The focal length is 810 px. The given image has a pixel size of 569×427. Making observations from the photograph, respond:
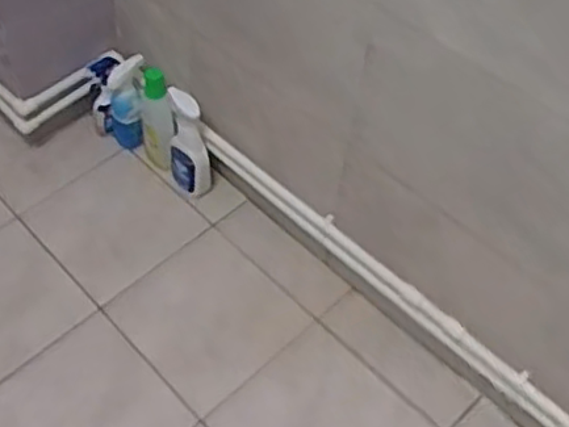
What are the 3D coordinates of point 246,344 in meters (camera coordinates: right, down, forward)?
(-0.074, 0.246, 1.550)

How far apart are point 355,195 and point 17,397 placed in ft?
2.331

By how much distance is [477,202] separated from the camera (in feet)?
4.330

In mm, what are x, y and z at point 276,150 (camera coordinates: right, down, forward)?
(-16, -122, 1556)

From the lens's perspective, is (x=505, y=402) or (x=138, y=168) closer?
(x=505, y=402)

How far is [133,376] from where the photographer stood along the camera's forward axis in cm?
148.3

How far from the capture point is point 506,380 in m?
1.382

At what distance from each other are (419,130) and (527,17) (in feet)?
1.000

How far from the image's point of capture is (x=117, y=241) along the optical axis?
168.2 centimetres

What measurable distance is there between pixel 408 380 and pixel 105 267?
2.043 feet

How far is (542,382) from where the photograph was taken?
134.7cm

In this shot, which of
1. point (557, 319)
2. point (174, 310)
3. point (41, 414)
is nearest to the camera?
point (557, 319)

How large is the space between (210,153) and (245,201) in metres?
0.135

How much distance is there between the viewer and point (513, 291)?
4.396 feet

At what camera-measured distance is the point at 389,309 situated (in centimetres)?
151.2

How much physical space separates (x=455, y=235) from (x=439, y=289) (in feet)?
0.354

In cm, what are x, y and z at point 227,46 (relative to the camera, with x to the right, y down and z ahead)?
(-10.8, -32.3, 154.0)

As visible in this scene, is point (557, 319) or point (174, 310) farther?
point (174, 310)

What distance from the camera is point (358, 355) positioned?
60.00 inches

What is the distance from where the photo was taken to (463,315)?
55.67 inches

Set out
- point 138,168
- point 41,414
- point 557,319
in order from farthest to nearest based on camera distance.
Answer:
point 138,168 > point 41,414 > point 557,319

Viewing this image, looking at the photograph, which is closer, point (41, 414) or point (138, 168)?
point (41, 414)

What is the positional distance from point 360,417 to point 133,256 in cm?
54.3
